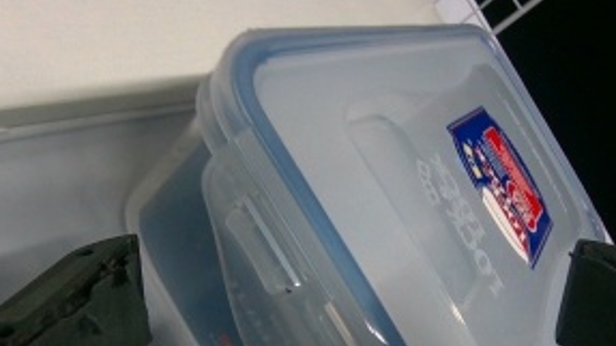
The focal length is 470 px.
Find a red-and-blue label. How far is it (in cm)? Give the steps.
Location: (490, 157)
Edge pixels: (467, 117), (540, 248)
Apparent size = √((540 − 467)² + (248 − 117)²) = 150 px
True size ≈ 5.1 cm
Depth = focal length × true size ÷ apparent size = 470 × 5.1 ÷ 150 = 16.0 cm
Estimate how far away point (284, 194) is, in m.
0.09
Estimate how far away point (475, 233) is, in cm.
13.0
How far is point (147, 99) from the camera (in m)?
0.15
